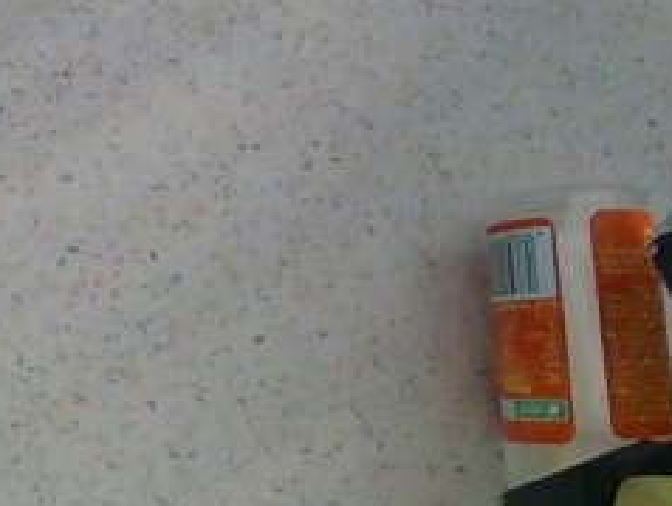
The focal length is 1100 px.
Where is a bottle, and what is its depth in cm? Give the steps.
Pixel: (583, 371)
Endpoints: (494, 343), (665, 321)
Apparent size = sqrt((665 - 494)^2 + (343 - 321)^2) = 172 px
True size: about 5.6 cm
Distance = focal length * true size / apparent size = 1100 * 5.6 / 172 = 35.8 cm
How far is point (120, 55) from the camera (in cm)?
42.2
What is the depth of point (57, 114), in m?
0.41
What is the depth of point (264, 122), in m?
0.43
